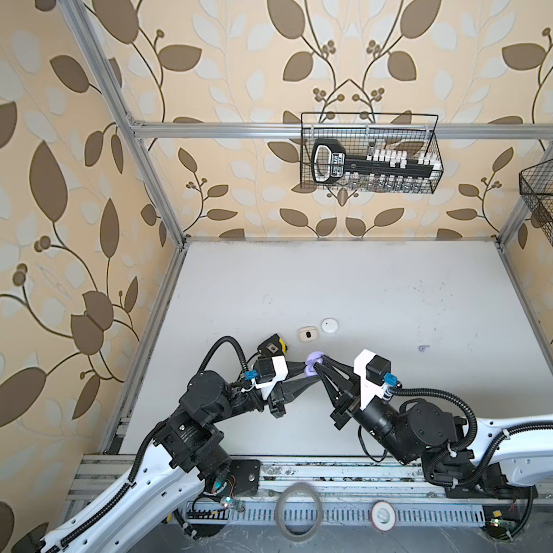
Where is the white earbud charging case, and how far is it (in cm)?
(330, 325), 98.4 cm
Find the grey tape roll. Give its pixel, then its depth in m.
(293, 487), 0.705 m
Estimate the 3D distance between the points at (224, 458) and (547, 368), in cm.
84.6
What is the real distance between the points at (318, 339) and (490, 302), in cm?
54.9
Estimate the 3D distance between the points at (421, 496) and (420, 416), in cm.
40.5
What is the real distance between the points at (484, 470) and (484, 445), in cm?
3.4
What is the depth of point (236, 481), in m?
0.742
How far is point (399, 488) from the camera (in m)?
0.742
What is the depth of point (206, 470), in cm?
63.5
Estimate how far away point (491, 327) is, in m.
0.997
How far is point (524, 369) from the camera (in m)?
0.903
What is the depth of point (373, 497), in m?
0.736
